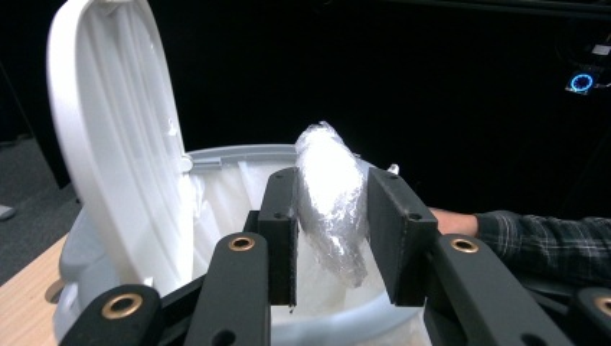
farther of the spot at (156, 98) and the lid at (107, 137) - the spot at (156, 98)
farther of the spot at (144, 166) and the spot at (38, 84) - the spot at (38, 84)
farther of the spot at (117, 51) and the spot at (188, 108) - the spot at (188, 108)
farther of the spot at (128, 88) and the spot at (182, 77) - the spot at (182, 77)
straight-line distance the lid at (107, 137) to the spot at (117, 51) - 0.049 m
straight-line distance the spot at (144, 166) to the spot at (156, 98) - 0.072 m
